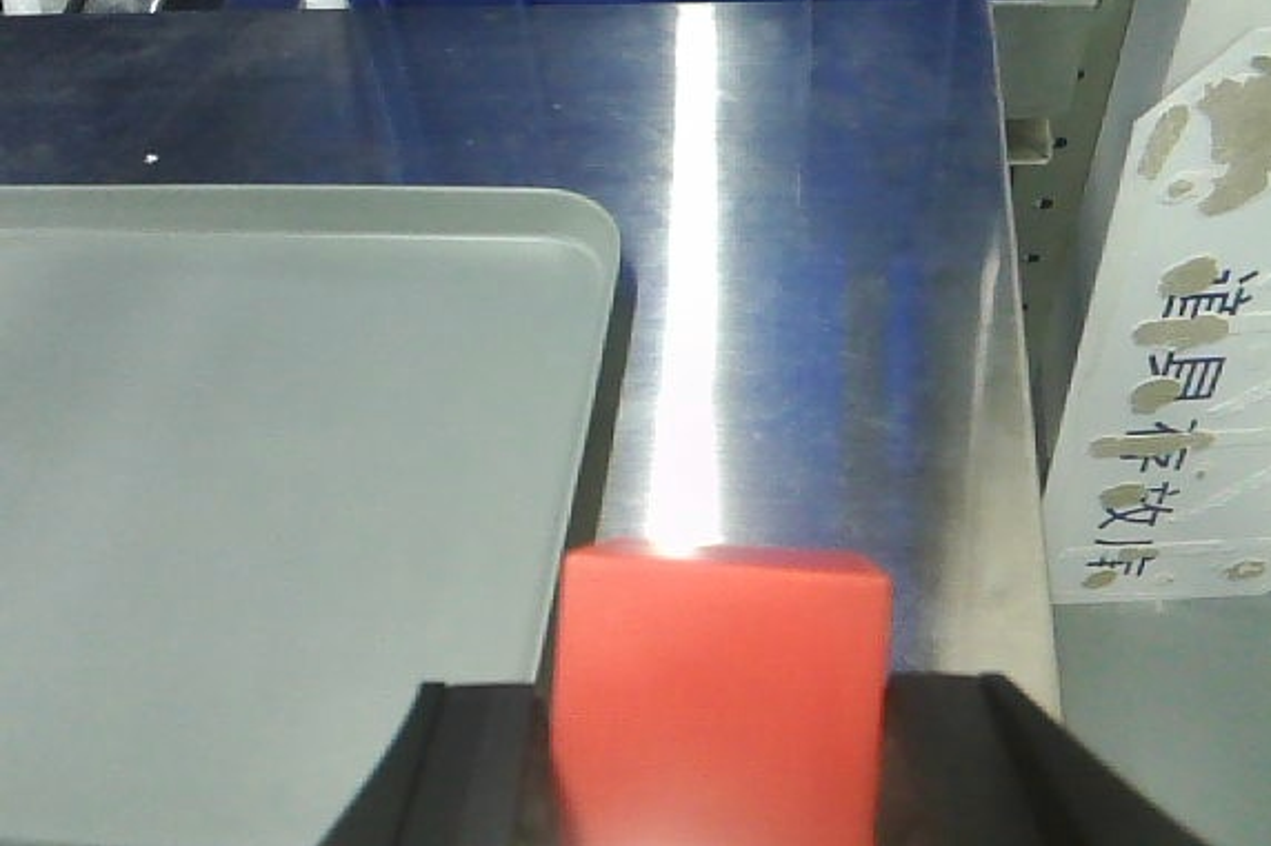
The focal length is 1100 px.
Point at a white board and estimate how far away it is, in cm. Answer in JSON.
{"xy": [1245, 318], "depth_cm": 84.7}
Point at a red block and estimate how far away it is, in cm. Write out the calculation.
Pixel: (716, 727)
Opposite edges: (552, 713), (883, 735)
Span in pixels = √((883 − 552)² + (735 − 713)²) = 332 px
Real span ≈ 3.1 cm
Depth = focal length × real span ÷ span in pixels = 1100 × 3.1 ÷ 332 = 10.3 cm
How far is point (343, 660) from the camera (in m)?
0.309
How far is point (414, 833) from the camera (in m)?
0.087
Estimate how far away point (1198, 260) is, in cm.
80.5
